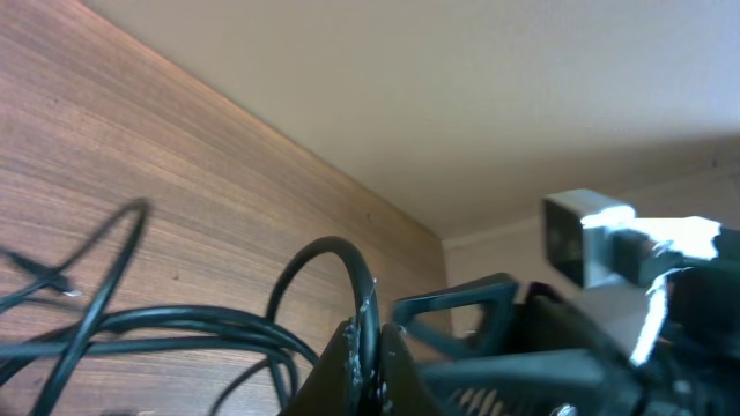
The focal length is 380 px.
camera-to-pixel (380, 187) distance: 84.2 cm
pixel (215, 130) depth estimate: 55.2 cm
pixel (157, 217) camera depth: 44.3 cm
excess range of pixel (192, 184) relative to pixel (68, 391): 16.4 cm
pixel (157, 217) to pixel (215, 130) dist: 16.9 cm
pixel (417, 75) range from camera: 55.7 cm
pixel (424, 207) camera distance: 92.2 cm
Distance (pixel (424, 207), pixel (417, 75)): 41.8 cm
